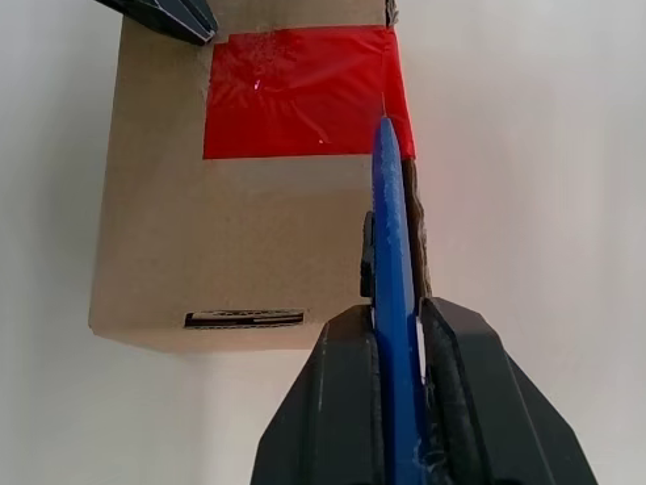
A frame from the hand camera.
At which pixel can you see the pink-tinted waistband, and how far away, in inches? I can't tell, because I don't see any pink-tinted waistband.
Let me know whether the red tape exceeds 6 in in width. no
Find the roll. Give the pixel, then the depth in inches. I can't tell, because I don't see any roll.
